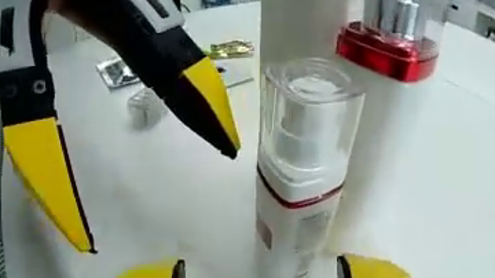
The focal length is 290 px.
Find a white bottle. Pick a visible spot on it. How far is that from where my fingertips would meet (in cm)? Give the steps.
Where the fingertips would meet: at (285, 252), depth ≈ 12.8 cm
White bottle: at (312, 105), depth ≈ 8.2 cm
Ahead = object depth − fingertip depth = 8.2 − 12.8 = -4.6 cm
Right of the fingertips ≈ 0.3 cm
Down from the fingertips ≈ -6.3 cm
Total distance = √(ahead² + right² + down²) = √((-4.6)² + 0.3² + (-6.3)²) = 7.8 cm
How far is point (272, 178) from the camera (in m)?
0.101
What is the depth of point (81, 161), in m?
0.231
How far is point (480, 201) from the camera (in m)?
0.198
